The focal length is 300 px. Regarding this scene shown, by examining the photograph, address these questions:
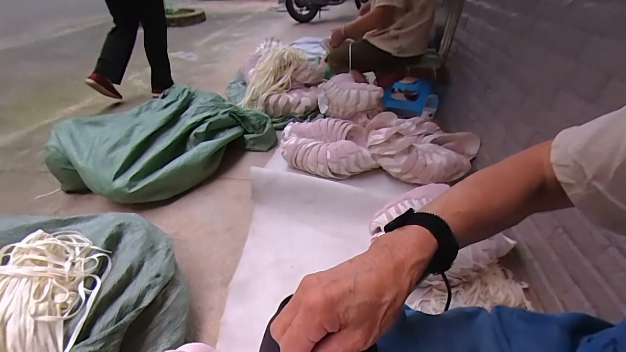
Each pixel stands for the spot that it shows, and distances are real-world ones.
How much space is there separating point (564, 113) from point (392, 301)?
0.86 m

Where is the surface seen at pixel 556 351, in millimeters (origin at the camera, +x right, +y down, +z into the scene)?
(241, 174, 293)

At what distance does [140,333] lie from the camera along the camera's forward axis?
24.25 inches

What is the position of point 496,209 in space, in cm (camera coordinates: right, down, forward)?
(17.4, 3.2, 28.1)

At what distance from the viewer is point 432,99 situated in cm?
151.3

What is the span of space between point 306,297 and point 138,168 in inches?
42.69

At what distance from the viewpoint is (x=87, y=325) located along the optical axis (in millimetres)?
545

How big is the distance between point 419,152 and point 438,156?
3.09 inches

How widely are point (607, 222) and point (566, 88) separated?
69.2 centimetres

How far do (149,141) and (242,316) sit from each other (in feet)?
2.57

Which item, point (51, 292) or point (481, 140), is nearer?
point (51, 292)

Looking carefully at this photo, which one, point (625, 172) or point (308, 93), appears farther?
point (308, 93)

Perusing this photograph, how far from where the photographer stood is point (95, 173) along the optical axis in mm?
1028

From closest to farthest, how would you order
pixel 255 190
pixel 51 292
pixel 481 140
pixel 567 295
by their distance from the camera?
pixel 51 292 < pixel 567 295 < pixel 255 190 < pixel 481 140

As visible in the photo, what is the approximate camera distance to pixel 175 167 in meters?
1.11

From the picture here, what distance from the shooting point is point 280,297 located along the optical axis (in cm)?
75.5

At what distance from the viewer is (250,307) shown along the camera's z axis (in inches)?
29.60

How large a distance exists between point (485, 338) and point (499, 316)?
0.05 meters

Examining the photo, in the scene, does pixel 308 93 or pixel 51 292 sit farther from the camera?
pixel 308 93

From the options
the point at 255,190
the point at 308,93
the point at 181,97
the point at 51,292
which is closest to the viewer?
the point at 51,292

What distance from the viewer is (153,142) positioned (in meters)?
1.16

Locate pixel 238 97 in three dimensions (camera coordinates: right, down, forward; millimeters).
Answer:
(-542, -572, 2142)

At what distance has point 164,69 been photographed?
2.13 meters
